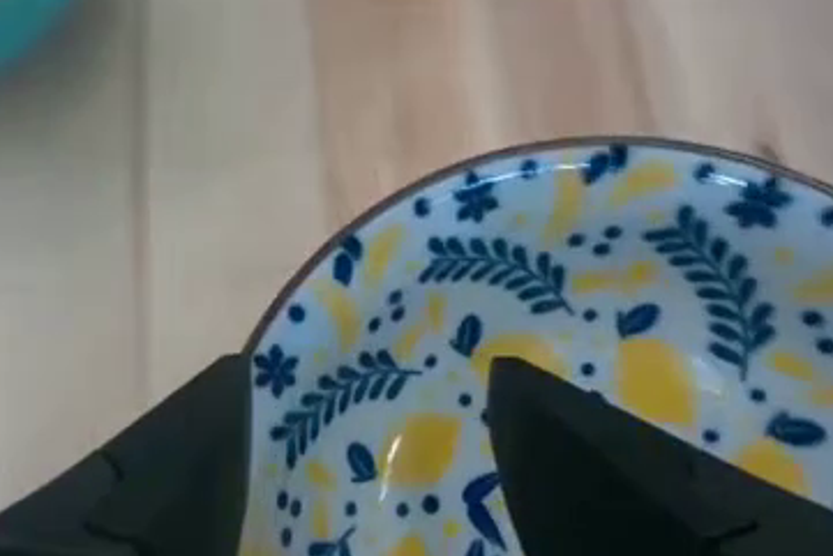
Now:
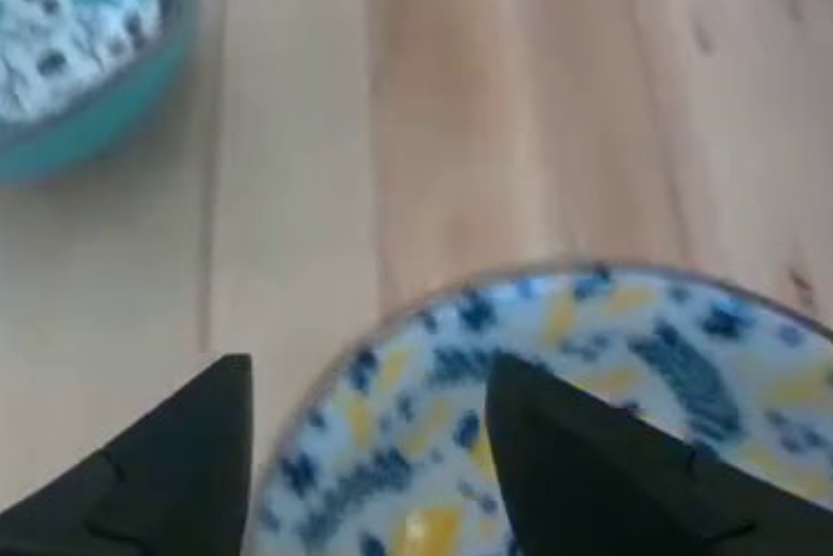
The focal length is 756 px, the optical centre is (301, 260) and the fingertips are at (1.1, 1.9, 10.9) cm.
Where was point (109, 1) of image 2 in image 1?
out of view
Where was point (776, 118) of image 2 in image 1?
out of view
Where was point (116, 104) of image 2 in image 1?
out of view
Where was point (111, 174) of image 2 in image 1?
[27, 90]
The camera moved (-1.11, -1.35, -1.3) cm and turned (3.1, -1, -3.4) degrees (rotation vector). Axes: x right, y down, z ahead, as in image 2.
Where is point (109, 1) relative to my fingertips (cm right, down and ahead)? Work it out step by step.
In image 1: out of view, so can't triangulate
Depth: about 22.2 cm
Right of the camera = (x - centre x) * depth / focal length = (109 - 301) * 22.2 / 756 = -5.6 cm
Down from the camera = (y - centre y) * depth / focal length = (1 - 260) * 22.2 / 756 = -7.6 cm
Offset = (right, down, depth) - fingertips = (-5.6, -7.6, 22.2) - (1.1, 1.9, 10.9) = (-6.7, -9.5, 11.3) cm
Would closing now pinch that exact spot? no
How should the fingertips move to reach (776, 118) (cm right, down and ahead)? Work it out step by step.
In image 1: out of view, so can't triangulate
Depth: about 19.6 cm
Right of the camera: about 12.5 cm
Down from the camera: about -3.7 cm
Offset = (right, down, depth) - fingertips = (12.5, -3.7, 19.6) - (1.1, 1.9, 10.9) = (11.4, -5.6, 8.7) cm
Would closing now pinch that exact spot? no
